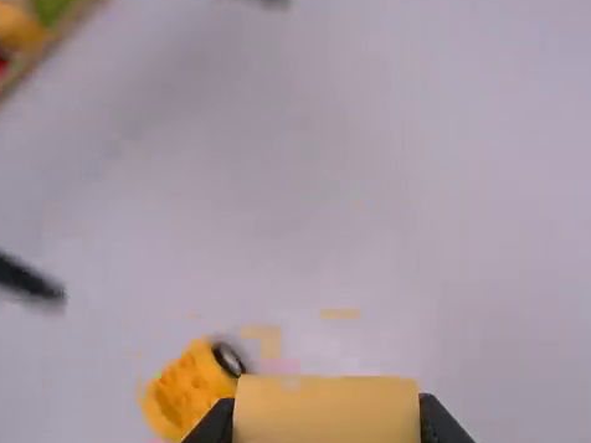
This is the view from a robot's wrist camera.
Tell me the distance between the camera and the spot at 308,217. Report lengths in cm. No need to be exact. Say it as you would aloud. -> thirty-one centimetres
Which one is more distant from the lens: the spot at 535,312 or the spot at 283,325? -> the spot at 283,325
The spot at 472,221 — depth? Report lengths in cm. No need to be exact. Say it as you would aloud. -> twenty-eight centimetres
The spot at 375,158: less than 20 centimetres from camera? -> nope
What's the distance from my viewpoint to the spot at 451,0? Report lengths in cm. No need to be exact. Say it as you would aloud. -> thirty-two centimetres
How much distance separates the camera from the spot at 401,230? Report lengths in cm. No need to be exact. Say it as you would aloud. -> twenty-nine centimetres
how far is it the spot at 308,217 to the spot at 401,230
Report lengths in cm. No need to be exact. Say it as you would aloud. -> six centimetres
